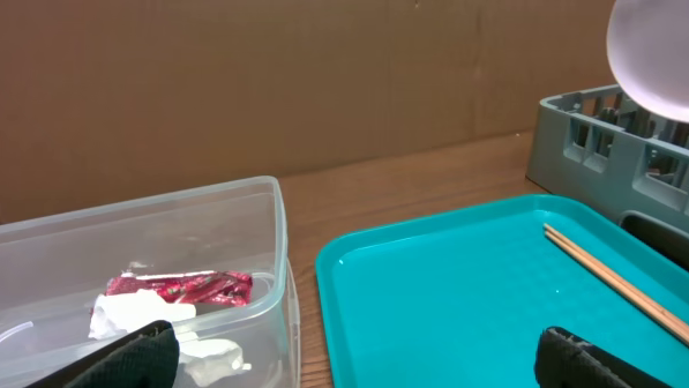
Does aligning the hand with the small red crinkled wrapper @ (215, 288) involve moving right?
nope

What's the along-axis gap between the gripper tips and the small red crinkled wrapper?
approx. 19.5cm

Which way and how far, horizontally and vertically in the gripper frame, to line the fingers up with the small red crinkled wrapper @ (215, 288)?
left 12.6cm; down 13.6cm

